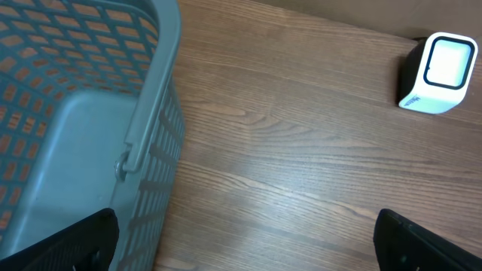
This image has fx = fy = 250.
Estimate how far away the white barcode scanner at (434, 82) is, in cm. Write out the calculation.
Real size: about 14.2 cm
Edges: (428, 113), (445, 33)
Size in the image = sqrt((445 - 428)^2 + (113 - 33)^2) = 82 px
Depth = focal length * real size / size in the image = 250 * 14.2 / 82 = 43.3 cm
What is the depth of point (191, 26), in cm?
52.2
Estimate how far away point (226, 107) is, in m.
0.478
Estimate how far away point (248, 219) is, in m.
0.428
